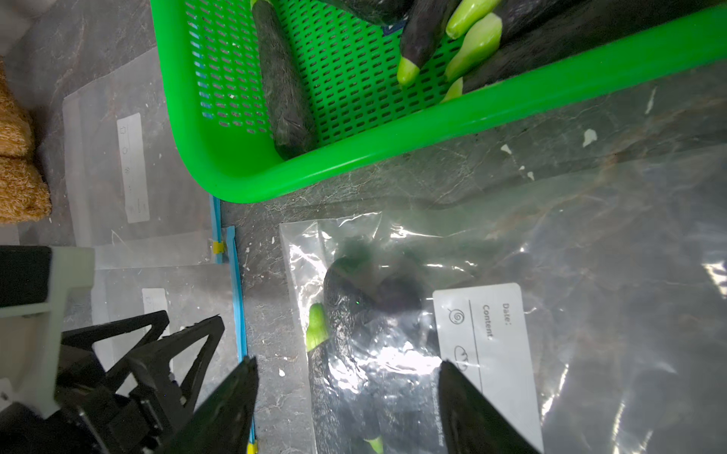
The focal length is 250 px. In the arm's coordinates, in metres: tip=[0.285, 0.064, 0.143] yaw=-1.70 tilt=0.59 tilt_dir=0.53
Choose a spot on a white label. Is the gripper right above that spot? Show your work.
White label: at (481, 317)
Where the gripper would land: (404, 298)
Gap right in the picture: about 0.051 m
Gap up in the picture: about -0.004 m
Picture right, in the arm's axes = (cos(yaw), sin(yaw)) = (cos(-1.70), sin(-1.70)) = (-0.129, -0.992)
Picture up, in the arm's axes = (-sin(yaw), cos(yaw)) = (0.992, -0.129)
Move = gap right * picture right + gap up * picture up = 0.051 * (-0.129, -0.992) + (-0.004) * (0.992, -0.129) = (-0.011, -0.050) m
Goal = tip + move = (0.285, 0.064) + (-0.011, -0.050) = (0.274, 0.014) m
Length of the move = sqrt((-0.011)^2 + (-0.050)^2) = 0.051 m
Lined up (within 0.02 m)? 0.051 >= 0.02, so no
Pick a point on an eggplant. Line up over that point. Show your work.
Eggplant: at (286, 98)
Where the gripper would land: (404, 298)
Gap right in the picture: about -0.096 m
Gap up in the picture: about 0.150 m
Picture right, in the arm's axes = (cos(yaw), sin(yaw)) = (cos(-1.70), sin(-1.70)) = (-0.129, -0.992)
Picture up, in the arm's axes = (-sin(yaw), cos(yaw)) = (0.992, -0.129)
Move = gap right * picture right + gap up * picture up = -0.096 * (-0.129, -0.992) + 0.150 * (0.992, -0.129) = (0.161, 0.076) m
Goal = tip + move = (0.285, 0.064) + (0.161, 0.076) = (0.446, 0.140) m
Length of the move = sqrt(0.161^2 + 0.076^2) = 0.178 m
Lined up before the move (within 0.02 m)? 0.178 >= 0.02, so no
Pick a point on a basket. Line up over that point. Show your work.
Basket: at (205, 86)
Where the gripper would land: (404, 298)
Gap right in the picture: about -0.138 m
Gap up in the picture: about 0.148 m
Picture right, in the arm's axes = (cos(yaw), sin(yaw)) = (cos(-1.70), sin(-1.70)) = (-0.129, -0.992)
Picture up, in the arm's axes = (-sin(yaw), cos(yaw)) = (0.992, -0.129)
Move = gap right * picture right + gap up * picture up = -0.138 * (-0.129, -0.992) + 0.148 * (0.992, -0.129) = (0.165, 0.118) m
Goal = tip + move = (0.285, 0.064) + (0.165, 0.118) = (0.450, 0.182) m
Length of the move = sqrt(0.165^2 + 0.118^2) = 0.203 m
Lined up before the move (within 0.02 m)? 0.203 >= 0.02, so no
